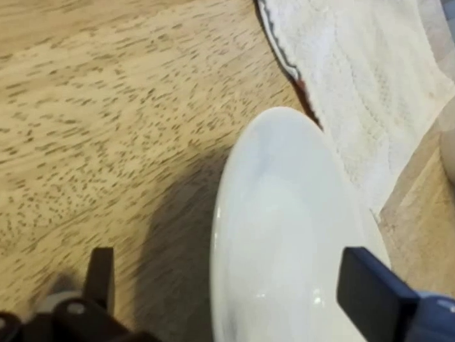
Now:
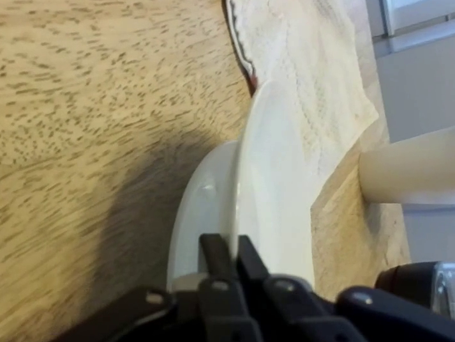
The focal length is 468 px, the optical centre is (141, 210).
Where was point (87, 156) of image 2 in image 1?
[124, 201]
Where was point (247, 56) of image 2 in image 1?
[290, 61]
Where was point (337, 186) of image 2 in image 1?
[415, 176]
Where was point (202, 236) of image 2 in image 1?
moved
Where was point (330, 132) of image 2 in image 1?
[400, 120]
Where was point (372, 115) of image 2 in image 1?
[451, 90]
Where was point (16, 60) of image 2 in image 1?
[42, 122]
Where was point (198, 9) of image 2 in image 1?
[229, 25]
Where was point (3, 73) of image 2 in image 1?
[30, 137]
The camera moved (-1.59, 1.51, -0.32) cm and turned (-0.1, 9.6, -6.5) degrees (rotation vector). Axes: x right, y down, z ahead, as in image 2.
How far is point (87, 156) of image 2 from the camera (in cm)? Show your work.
Same point in image 1: (124, 201)
Lens distortion: small
Without the rotation = (124, 201) rotated by (0.1, -9.6, 6.5) degrees = (46, 194)
Disparity in x = 46 - 87 = -41 px
Pixels from centre = 46 - 141 = -95 px
Depth = (focal length * move right - pixels from centre * move ahead) / disparity = (468 * (-1.59) - (-95) * (-0.32)) / (-41) = (-744.12 - 30.4) / (-41) = -774.52 / (-41) = 18.9 cm
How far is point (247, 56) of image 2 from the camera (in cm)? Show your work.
Same point in image 1: (290, 61)
Lens distortion: small
Without the rotation = (290, 61) rotated by (0.1, -9.6, 6.5) degrees = (223, 79)
Disparity in x = 223 - 247 = -24 px
Pixels from centre = 223 - 141 = 82 px
Depth = (focal length * move right - pixels from centre * move ahead) / disparity = (468 * (-1.59) - 82 * (-0.32)) / (-24) = (-744.12 - (-26.24)) / (-24) = -717.88 / (-24) = 29.9 cm
